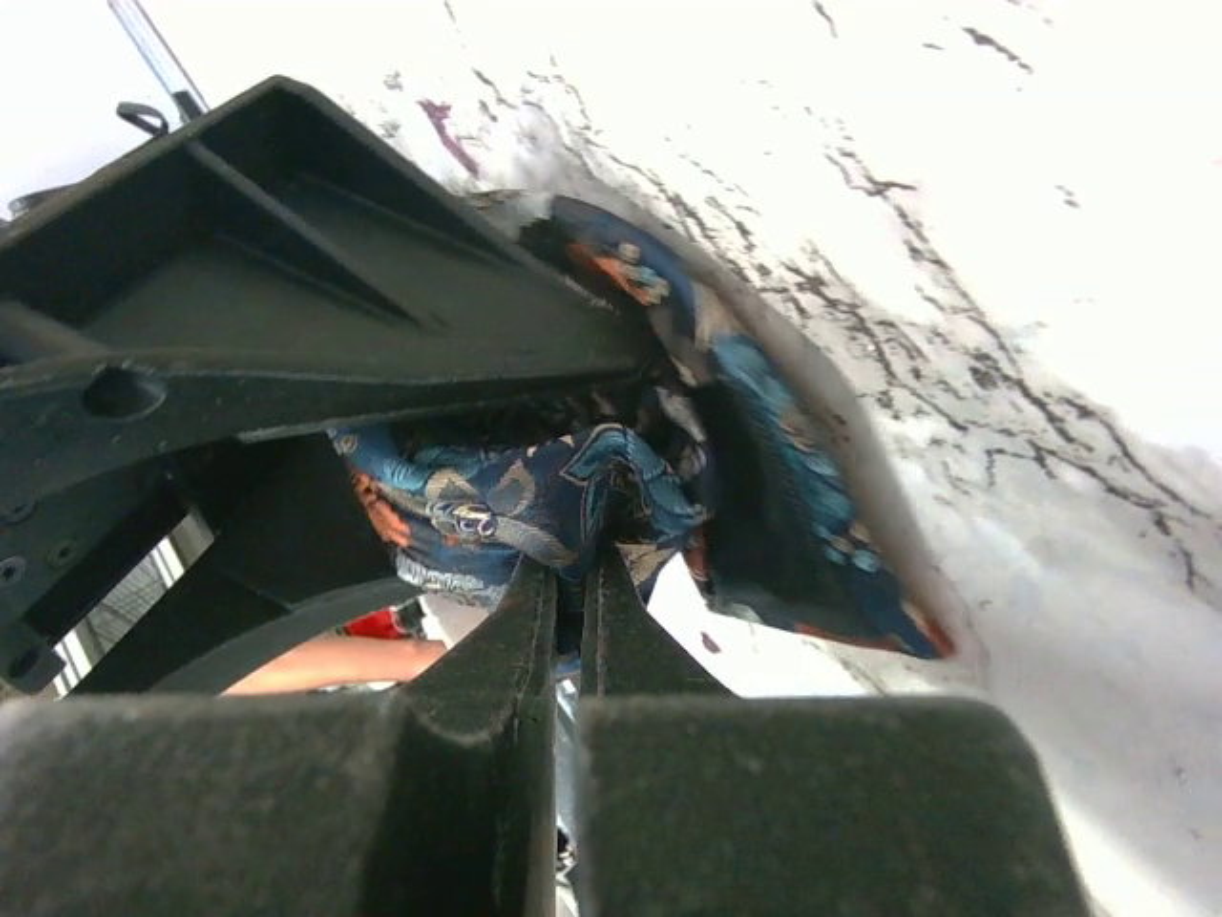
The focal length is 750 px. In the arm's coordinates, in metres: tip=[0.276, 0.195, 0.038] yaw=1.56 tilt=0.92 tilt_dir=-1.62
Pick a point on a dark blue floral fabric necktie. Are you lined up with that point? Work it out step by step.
Dark blue floral fabric necktie: at (697, 463)
Spot straight below the gripper: (703, 487)
Gap right in the picture ≈ 0.012 m
Gap up in the picture ≈ 0.027 m
Picture right, in the arm's axes = (cos(yaw), sin(yaw)) = (cos(1.56), sin(1.56)) = (0.011, 1.000)
Picture up, in the arm's axes = (-sin(yaw), cos(yaw)) = (-1.000, 0.011)
Move = gap right * picture right + gap up * picture up = 0.012 * (0.011, 1.000) + 0.027 * (-1.000, 0.011) = (-0.027, 0.012) m
Target = tip + move = (0.276, 0.195) + (-0.027, 0.012) = (0.249, 0.207) m
Length of the move = sqrt((-0.027)^2 + 0.012^2) = 0.030 m
Lined up (within 0.02 m)? 0.030 >= 0.02, so no
